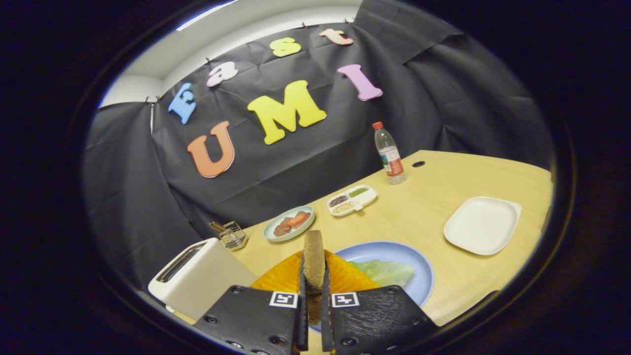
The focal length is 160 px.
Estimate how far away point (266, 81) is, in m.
0.727
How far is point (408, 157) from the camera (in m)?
0.784
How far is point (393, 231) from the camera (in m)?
0.294
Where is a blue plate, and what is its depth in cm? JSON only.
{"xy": [419, 275], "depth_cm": 14.3}
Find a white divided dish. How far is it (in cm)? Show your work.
Position in the image: (352, 200)
Opposite edges: (329, 211), (375, 189)
Size in pixels = √((375 - 329)² + (211 - 189)²) = 51 px
Real size ≈ 17.7 cm
Depth = focal length × real size / size in pixels = 160 × 17.7 / 51 = 55.5 cm
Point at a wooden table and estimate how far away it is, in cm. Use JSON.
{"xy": [429, 212], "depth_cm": 28.7}
